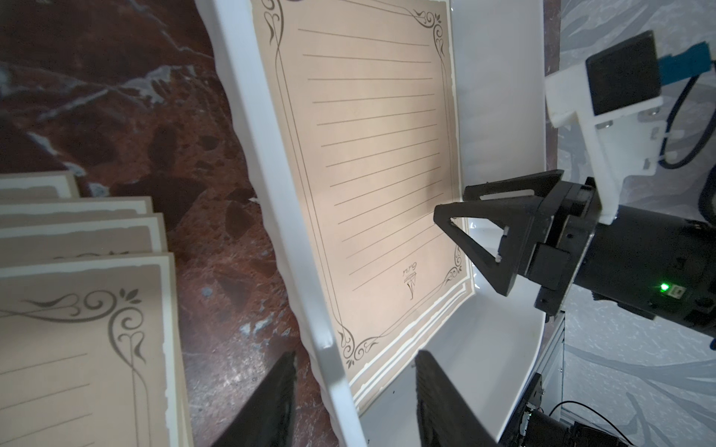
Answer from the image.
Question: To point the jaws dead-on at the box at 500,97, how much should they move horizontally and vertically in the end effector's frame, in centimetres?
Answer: 13.1 right; 8.0 up

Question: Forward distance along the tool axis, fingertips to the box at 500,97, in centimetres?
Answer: 18.8

